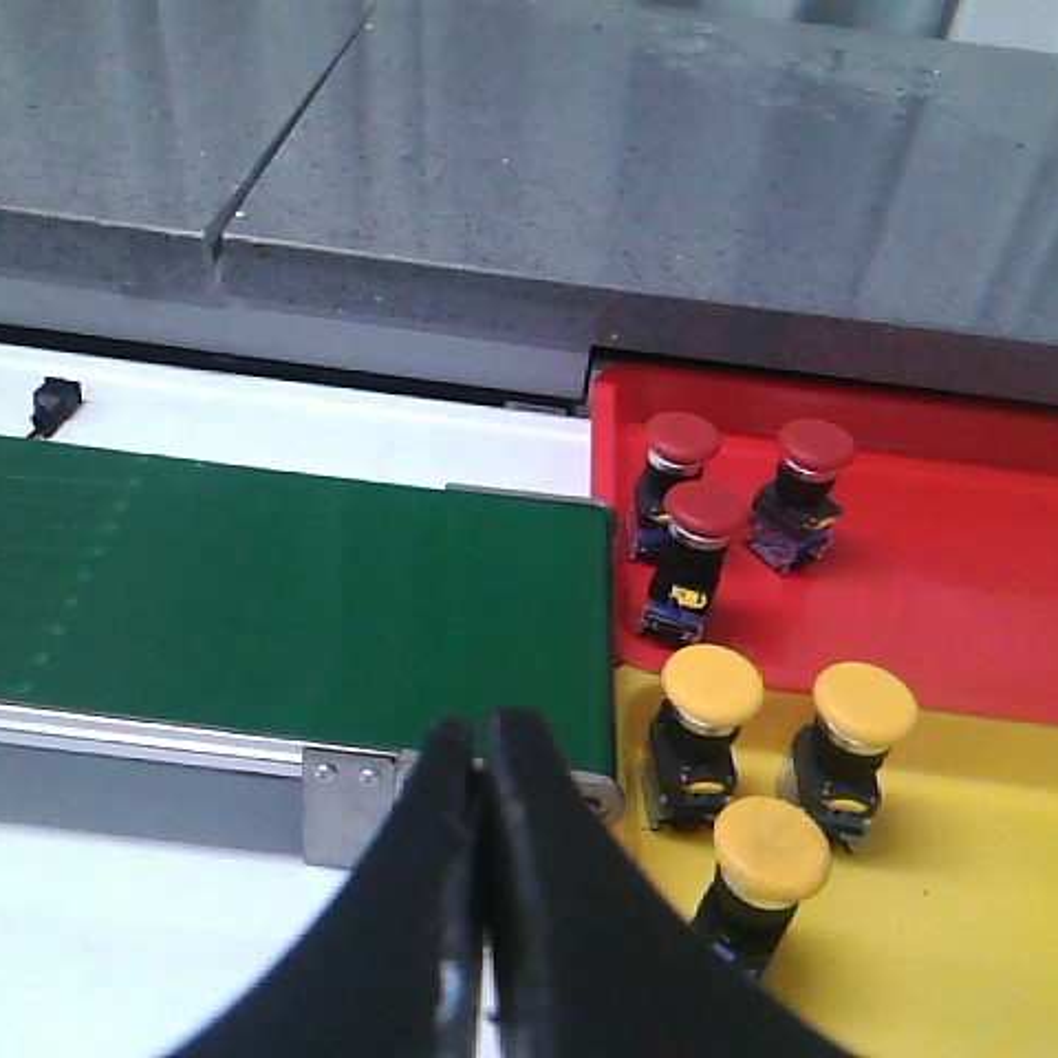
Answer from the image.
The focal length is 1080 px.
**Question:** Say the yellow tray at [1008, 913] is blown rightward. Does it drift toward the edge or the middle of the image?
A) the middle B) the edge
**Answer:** B) the edge

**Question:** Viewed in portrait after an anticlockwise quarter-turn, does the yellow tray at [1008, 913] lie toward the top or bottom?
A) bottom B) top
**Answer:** B) top

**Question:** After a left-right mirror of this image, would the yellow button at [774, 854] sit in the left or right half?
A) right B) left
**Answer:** B) left

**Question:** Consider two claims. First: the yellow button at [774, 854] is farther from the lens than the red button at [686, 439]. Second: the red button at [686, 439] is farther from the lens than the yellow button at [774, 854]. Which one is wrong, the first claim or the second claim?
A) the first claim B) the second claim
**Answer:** A) the first claim

